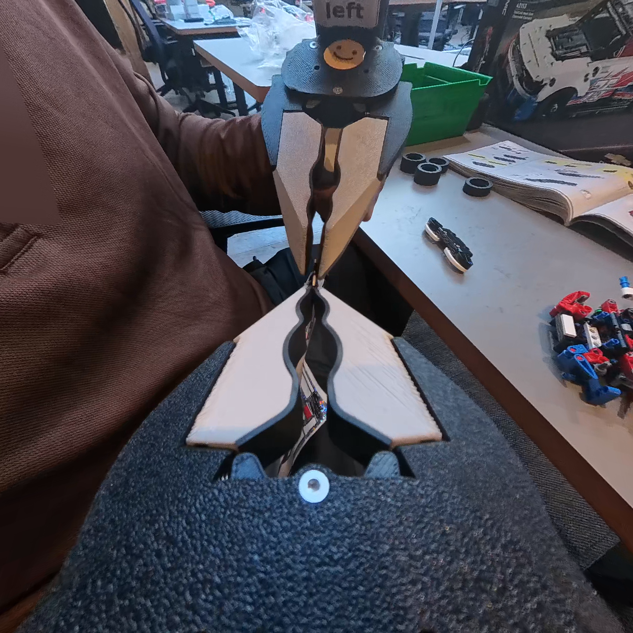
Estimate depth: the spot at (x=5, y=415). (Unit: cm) 11.5 cm.
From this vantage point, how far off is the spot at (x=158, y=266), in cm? 20.1 cm.
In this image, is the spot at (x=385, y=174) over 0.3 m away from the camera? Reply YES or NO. NO.
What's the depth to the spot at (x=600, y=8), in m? 0.437 m.
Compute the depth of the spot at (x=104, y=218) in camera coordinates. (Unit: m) 0.168 m.
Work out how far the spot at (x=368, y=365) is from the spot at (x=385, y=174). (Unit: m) 0.119 m.
